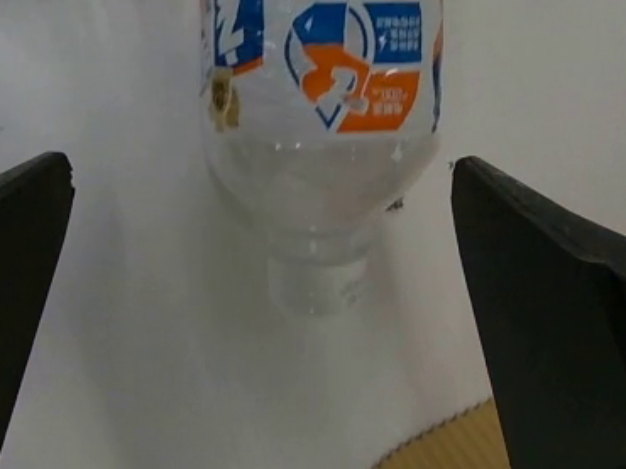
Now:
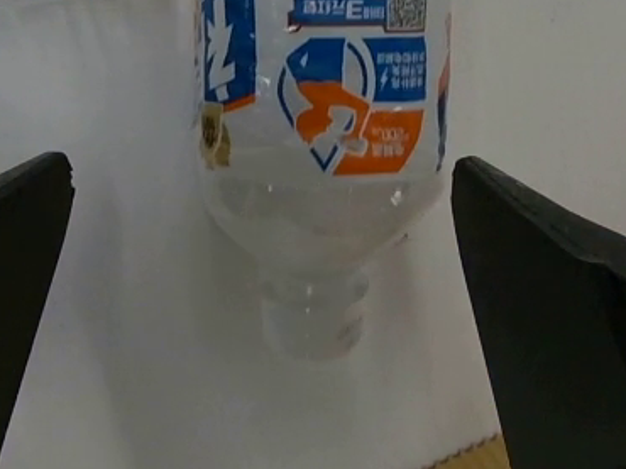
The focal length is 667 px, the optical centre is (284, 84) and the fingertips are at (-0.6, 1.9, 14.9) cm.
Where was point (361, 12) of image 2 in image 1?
out of view
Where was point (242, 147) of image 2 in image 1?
[250, 108]
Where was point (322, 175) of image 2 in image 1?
[326, 132]
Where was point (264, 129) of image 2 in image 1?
[272, 90]
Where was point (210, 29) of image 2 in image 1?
out of view
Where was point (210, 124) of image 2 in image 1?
[220, 87]
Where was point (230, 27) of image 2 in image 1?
out of view
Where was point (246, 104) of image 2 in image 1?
[254, 66]
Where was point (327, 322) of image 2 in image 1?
[330, 279]
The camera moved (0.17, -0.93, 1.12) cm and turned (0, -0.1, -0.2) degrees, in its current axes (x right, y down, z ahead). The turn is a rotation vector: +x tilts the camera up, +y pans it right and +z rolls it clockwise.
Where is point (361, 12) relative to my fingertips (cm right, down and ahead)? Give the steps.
Same point in image 1: out of view, so can't triangulate
Depth ≈ 15.2 cm
Right of the camera = (x − centre x) × depth / focal length = (361 − 284) × 15.2 / 667 = 1.8 cm
Down from the camera = (y − centre y) × depth / focal length = (12 − 84) × 15.2 / 667 = -1.6 cm
Offset = (right, down, depth) − fingertips = (1.8, -1.6, 15.2) − (-0.6, 1.9, 14.9) = (2.4, -3.5, 0.3) cm
Between the fingers? no
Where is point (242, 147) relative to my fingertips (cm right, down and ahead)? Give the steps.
Same point in image 1: (250, 108)
Lens distortion: small
With the camera's turn undone = (250, 108) rotated by (0, 0.1, 0.2) degrees = (251, 108)
Disparity in y = 108 − 147 = -39 px
Pixels from centre = 108 − 84 = 24 px
Depth = (focal length × move down − pixels from centre × move ahead) / disparity = (667 × (-0.93) − 24 × 1.12) / (-39) = (-620.31 − 26.88) / (-39) = -647.19 / (-39) = 16.6 cm
Right of the camera = (x − centre x) × depth / focal length = (242 − 284) × 16.6 / 667 = -1.0 cm
Down from the camera = (y − centre y) × depth / focal length = (147 − 84) × 16.6 / 667 = 1.6 cm
Offset = (right, down, depth) − fingertips = (-1.0, 1.6, 16.6) − (-0.6, 1.9, 14.9) = (-0.4, -0.3, 1.7) cm
Between the fingers? maybe
